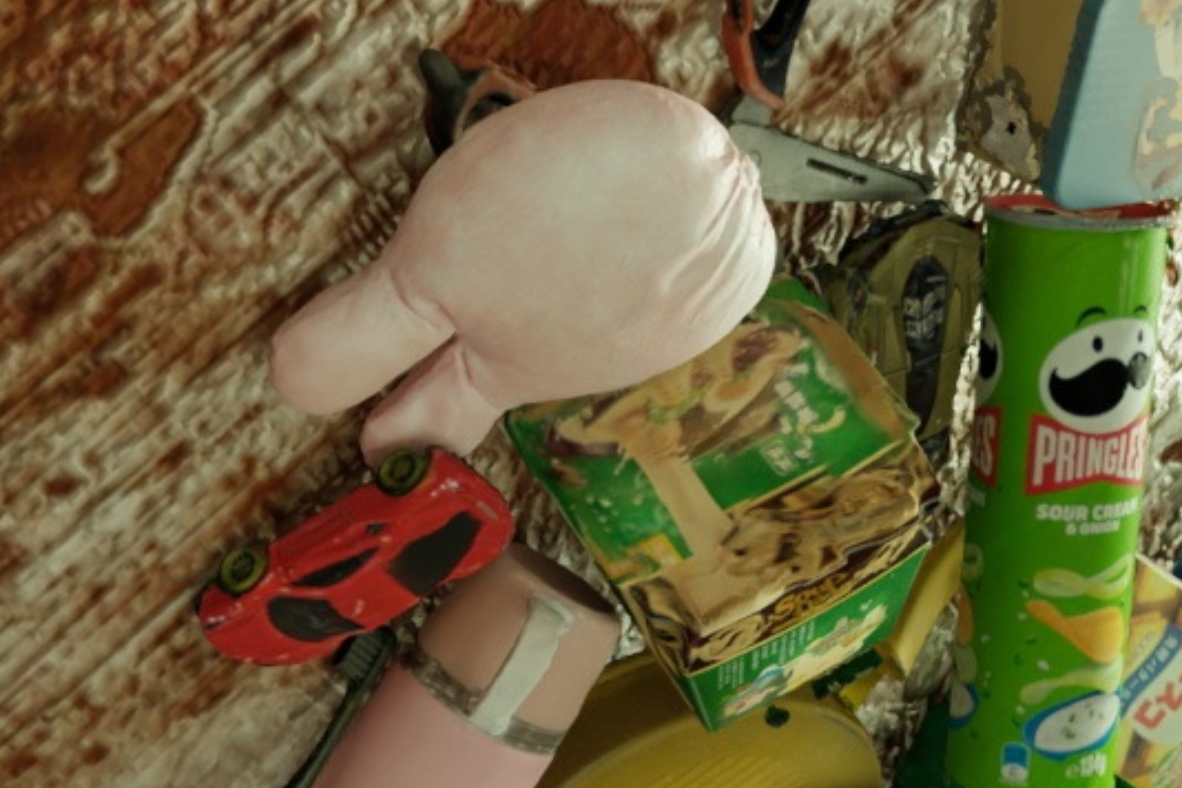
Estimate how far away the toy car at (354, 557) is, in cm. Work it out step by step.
Edges: (212, 649), (488, 480)
Real size ≈ 10.4 cm
Size in the image = √((488 − 212)² + (649 − 480)²) = 324 px
Focal length ≈ 2030 px
Distance from the camera = focal length × real size ÷ size in the image = 2030 × 10.4 ÷ 324 = 65.2 cm
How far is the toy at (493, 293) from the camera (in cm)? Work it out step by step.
Edges: (270, 373), (758, 169)
Real size ≈ 16.3 cm
Size in the image = √((758 − 270)² + (373 − 169)²) = 529 px
Distance from the camera = focal length × real size ÷ size in the image = 2030 × 16.3 ÷ 529 = 62.6 cm
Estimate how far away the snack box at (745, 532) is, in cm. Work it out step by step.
Edges: (663, 372), (855, 654)
Real size ≈ 11.9 cm
Size in the image = √((855 − 663)² + (654 − 372)²) = 341 px
Distance from the camera = focal length × real size ÷ size in the image = 2030 × 11.9 ÷ 341 = 70.8 cm
